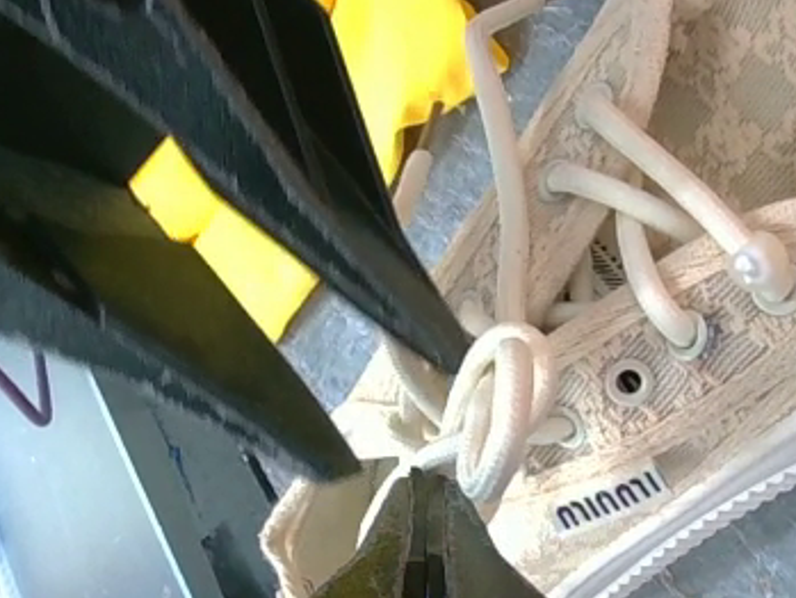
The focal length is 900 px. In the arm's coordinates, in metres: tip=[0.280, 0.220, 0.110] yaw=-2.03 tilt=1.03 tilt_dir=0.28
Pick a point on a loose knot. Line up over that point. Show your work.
Loose knot: pixel (493, 409)
Where the gripper would land: (573, 460)
Gap right in the image: about 0.007 m (measured in the arm's xy plane; from this camera angle, the point appears left of the landing spot)
Gap up in the image: about 0.016 m
Image right, in the arm's axes = (cos(yaw), sin(yaw)) = (cos(-2.03), sin(-2.03)) = (-0.443, -0.896)
Image up, in the arm's axes = (-sin(yaw), cos(yaw)) = (0.896, -0.443)
Move = gap right * image right + gap up * image up = 0.007 * (-0.443, -0.896) + 0.016 * (0.896, -0.443) = (0.011, -0.013) m
New position = tip + move = (0.280, 0.220) + (0.011, -0.013) = (0.291, 0.207) m
Distance to move = sqrt(0.011^2 + (-0.013)^2) = 0.017 m
Lined up before the move (within 0.02 m)? 0.017 < 0.02, so yes
